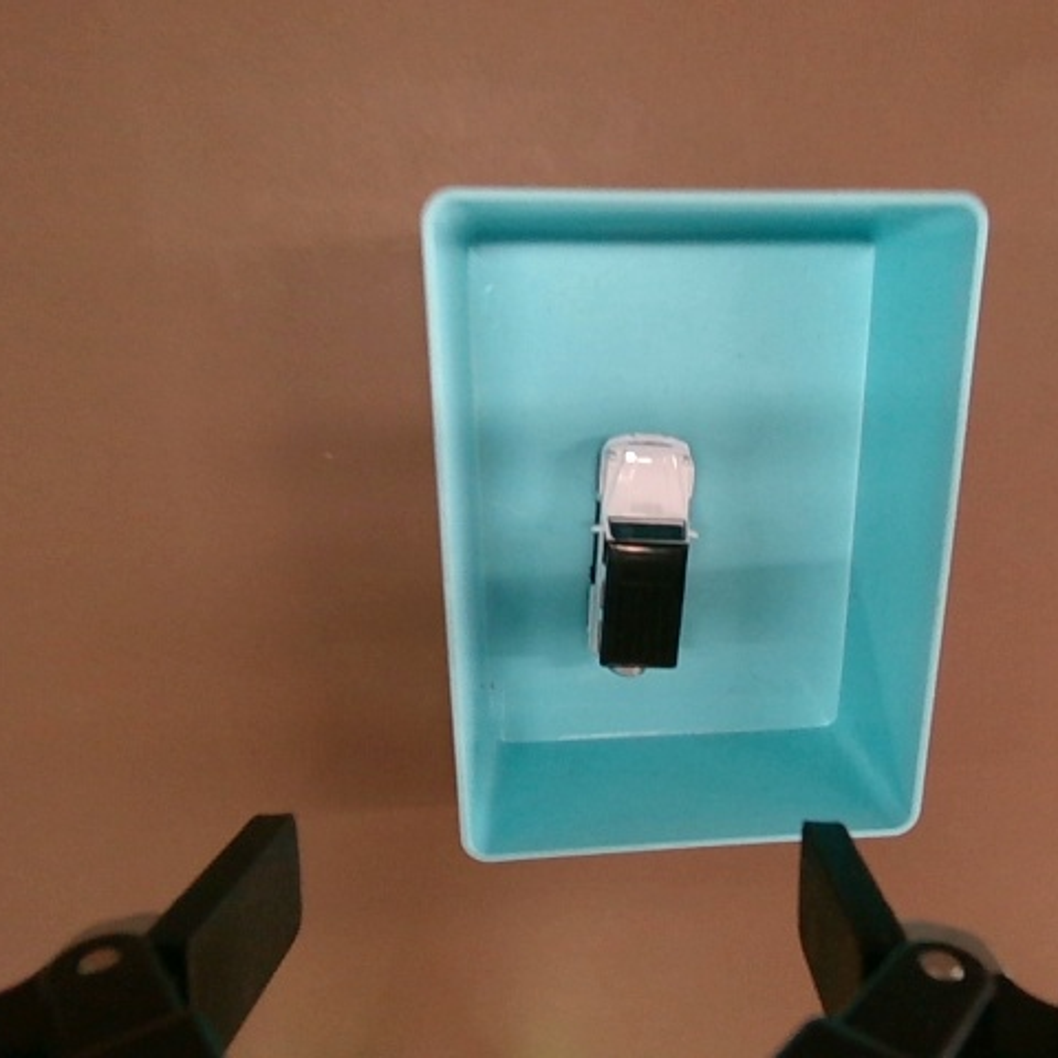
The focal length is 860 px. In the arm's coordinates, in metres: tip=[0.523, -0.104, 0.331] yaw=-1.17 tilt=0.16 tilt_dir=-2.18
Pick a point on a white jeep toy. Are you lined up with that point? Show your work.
White jeep toy: pixel (642, 554)
Spot straight below the gripper: (537, 493)
Gap right in the image ≈ 0.051 m
Gap up in the image ≈ -0.020 m
Image right, in the arm's axes = (cos(yaw), sin(yaw)) = (cos(-1.17), sin(-1.17)) = (0.390, -0.921)
Image up, in the arm's axes = (-sin(yaw), cos(yaw)) = (0.921, 0.390)
Move = gap right × image right + gap up × image up = 0.051 × (0.390, -0.921) + (-0.020) × (0.921, 0.390) = (0.001, -0.055) m
New position = tip + move = (0.523, -0.104) + (0.001, -0.055) = (0.524, -0.159) m
Length of the move = √(0.001² + (-0.055)²) = 0.055 m
Lined up (within 0.02 m)? 0.055 ≥ 0.02, so no
